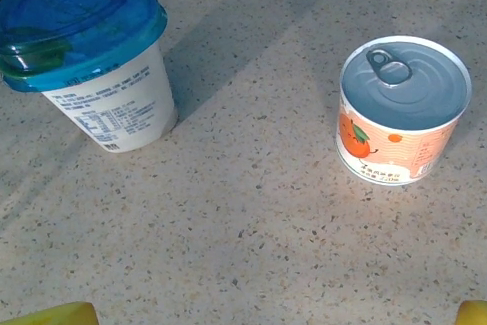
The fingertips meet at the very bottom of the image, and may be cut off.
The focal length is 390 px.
Vertical offset of the can at (406, 87) w.r.t. gripper axis, tool frame.
up by 18 millimeters
Depth reading at the can at (406, 87)?
Options: 129 millimeters | 400 millimeters | 227 millimeters
227 millimeters
lateral offset of the can at (406, 87) from the gripper fingers?
Options: left by 78 millimeters | right by 78 millimeters
right by 78 millimeters
